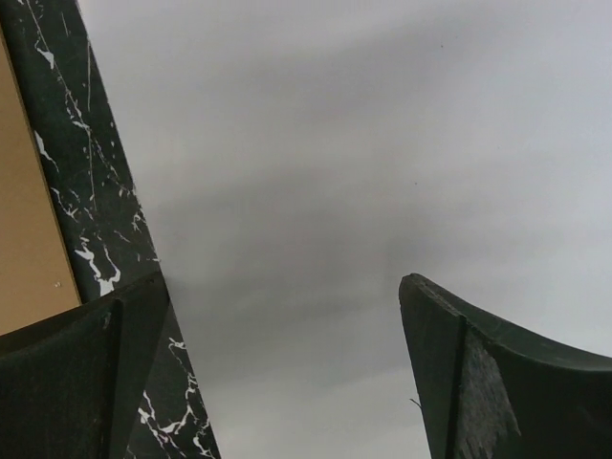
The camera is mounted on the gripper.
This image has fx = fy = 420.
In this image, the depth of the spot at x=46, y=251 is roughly 10.5 inches.
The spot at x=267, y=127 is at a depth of 6.9 inches.
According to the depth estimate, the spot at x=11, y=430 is 2.7 inches from the camera.
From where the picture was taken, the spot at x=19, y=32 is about 8.4 inches away.
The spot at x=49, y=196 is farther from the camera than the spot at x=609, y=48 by 3.8 inches.
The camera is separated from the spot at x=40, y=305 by 11.3 inches.
